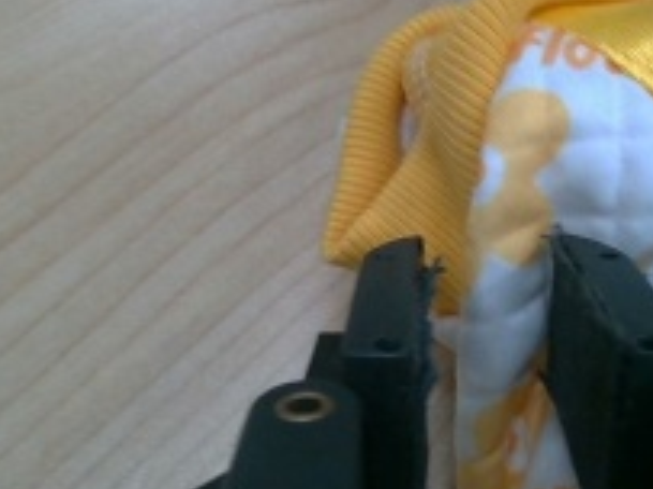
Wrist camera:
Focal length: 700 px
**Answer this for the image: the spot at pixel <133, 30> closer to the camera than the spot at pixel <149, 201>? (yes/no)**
No.

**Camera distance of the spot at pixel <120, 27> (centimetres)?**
About 18.3 cm.

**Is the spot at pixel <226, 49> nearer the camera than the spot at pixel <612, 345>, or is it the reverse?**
The spot at pixel <612, 345>.

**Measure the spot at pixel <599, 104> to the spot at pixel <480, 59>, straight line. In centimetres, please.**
About 2.0 cm.

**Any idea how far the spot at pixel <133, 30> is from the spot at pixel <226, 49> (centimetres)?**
About 2.4 cm.

